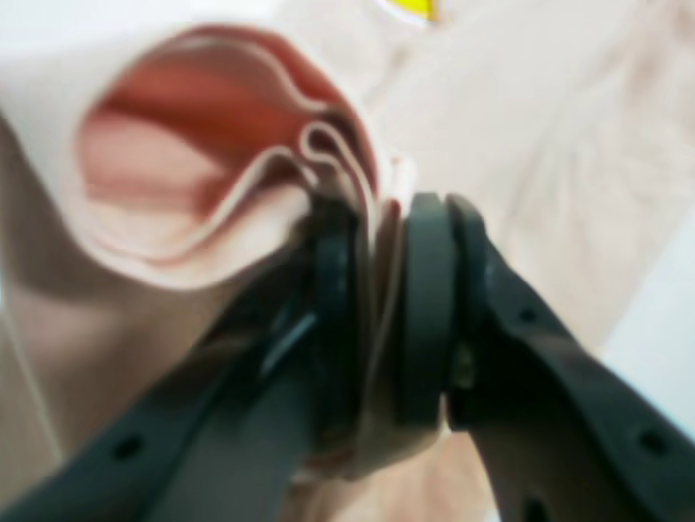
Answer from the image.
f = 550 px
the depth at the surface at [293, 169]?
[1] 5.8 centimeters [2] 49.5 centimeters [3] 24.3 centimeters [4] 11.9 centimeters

4

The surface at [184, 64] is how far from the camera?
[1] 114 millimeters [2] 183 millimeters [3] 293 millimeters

1

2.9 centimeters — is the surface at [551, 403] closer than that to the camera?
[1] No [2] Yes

1

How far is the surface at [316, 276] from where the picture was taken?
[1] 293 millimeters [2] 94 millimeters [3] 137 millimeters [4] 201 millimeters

2

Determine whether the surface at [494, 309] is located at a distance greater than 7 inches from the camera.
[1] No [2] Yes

1

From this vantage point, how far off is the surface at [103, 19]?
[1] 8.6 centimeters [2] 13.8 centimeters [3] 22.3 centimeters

3

